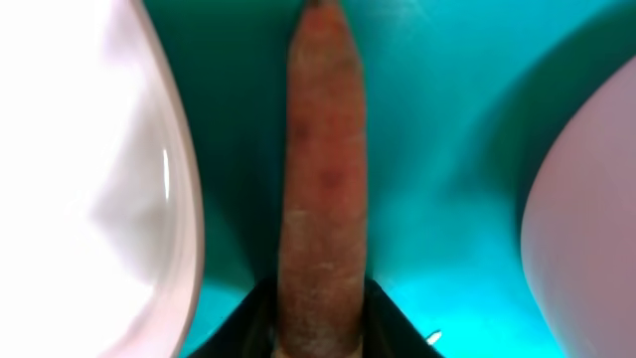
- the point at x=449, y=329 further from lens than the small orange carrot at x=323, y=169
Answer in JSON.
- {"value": true}
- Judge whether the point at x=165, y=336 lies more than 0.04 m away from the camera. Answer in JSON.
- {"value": true}
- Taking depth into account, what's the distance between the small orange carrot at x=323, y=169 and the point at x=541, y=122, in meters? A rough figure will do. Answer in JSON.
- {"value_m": 0.05}
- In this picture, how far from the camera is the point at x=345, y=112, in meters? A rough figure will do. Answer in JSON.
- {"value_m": 0.07}
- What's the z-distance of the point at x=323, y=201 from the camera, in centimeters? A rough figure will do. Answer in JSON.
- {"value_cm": 7}
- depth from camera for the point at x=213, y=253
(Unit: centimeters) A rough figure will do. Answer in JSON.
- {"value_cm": 9}
